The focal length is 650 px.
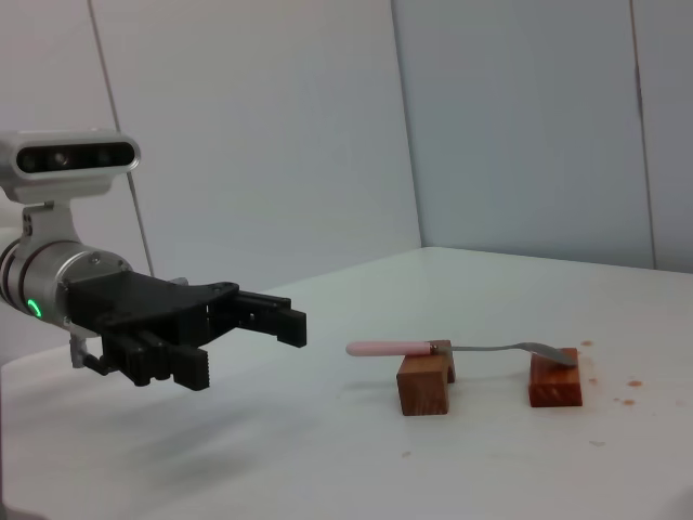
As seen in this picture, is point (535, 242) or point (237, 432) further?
point (535, 242)

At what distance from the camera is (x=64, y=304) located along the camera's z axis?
406 millimetres

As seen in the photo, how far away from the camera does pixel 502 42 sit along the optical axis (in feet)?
2.637

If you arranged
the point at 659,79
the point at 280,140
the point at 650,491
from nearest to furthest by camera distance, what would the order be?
the point at 650,491 → the point at 659,79 → the point at 280,140

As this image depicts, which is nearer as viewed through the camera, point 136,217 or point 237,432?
point 237,432

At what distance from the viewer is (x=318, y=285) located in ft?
2.878

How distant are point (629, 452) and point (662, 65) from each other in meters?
0.441

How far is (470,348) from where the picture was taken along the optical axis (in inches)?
20.51

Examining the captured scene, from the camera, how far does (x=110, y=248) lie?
2.597 ft

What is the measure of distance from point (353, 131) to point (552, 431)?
2.115 ft

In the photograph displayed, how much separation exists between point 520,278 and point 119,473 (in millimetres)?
483

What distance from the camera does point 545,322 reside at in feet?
1.894

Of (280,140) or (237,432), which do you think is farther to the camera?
(280,140)

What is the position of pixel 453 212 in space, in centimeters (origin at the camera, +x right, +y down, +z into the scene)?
(14.5, -7.1, 95.9)

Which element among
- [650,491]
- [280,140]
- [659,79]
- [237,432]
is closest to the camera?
[650,491]

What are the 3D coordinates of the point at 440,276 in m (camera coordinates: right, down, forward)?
(0.107, 0.019, 0.814)

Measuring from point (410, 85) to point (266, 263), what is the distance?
338 mm

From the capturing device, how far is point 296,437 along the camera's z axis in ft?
1.399

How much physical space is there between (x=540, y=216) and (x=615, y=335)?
12.75 inches

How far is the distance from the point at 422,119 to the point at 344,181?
5.79 inches

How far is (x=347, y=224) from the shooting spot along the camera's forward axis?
959 millimetres

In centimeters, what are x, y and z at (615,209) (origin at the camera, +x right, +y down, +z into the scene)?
(28.8, -5.7, 72.8)

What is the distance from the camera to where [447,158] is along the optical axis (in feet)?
3.079
